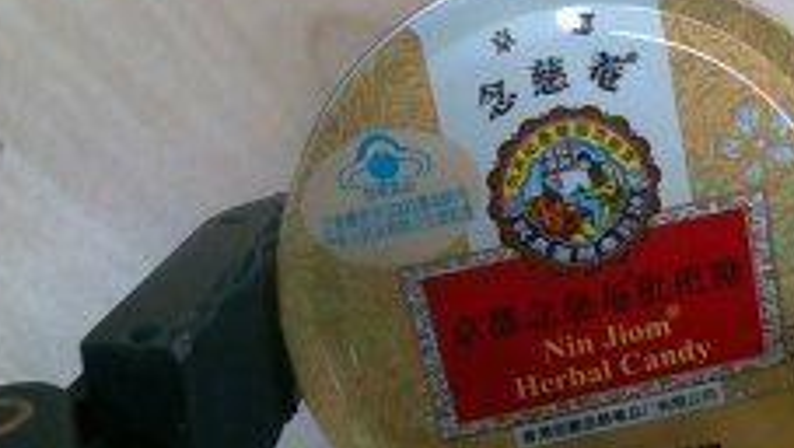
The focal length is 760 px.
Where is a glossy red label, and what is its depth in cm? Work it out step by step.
Position in the image: (603, 334)
Edge pixels: (441, 353), (758, 281)
Apparent size = sqrt((758 - 441)**2 + (353 - 281)**2) = 325 px
True size ~ 3.5 cm
Depth = focal length * true size / apparent size = 760 * 3.5 / 325 = 8.2 cm
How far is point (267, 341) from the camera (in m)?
0.083
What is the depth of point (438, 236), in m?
0.078
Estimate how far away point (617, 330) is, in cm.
8.1
